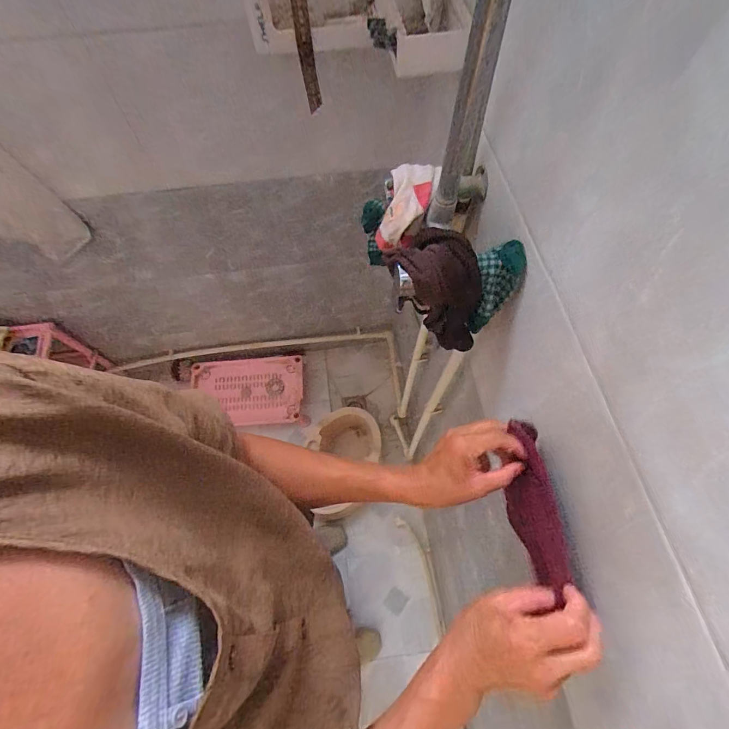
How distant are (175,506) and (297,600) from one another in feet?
0.568

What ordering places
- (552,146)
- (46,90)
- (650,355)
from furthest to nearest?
(46,90), (552,146), (650,355)

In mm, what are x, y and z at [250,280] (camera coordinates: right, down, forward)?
(-374, -276, 1220)

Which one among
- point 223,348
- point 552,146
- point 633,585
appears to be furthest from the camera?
point 223,348

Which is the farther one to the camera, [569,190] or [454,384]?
[454,384]

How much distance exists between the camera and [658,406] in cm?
27.4

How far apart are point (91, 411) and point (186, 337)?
4.557ft

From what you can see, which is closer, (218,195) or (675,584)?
(675,584)

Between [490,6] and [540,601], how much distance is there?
492 millimetres

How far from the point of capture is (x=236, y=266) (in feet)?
3.819

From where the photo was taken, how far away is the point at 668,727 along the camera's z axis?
0.305 meters

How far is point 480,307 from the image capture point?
458mm

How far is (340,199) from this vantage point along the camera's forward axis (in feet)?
3.212

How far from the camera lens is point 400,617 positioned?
1251 millimetres

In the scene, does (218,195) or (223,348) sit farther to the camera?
(223,348)

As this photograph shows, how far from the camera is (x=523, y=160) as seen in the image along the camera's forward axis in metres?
0.402

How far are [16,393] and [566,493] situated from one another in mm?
465

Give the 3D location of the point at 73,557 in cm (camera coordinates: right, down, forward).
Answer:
(-14.1, 9.4, 18.0)

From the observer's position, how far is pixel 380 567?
1325 millimetres

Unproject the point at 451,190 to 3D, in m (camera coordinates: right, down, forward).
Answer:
(0.100, -0.199, 0.426)

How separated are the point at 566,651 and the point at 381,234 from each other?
46.5 cm

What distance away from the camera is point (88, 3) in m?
0.691

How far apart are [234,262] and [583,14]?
102.8 cm
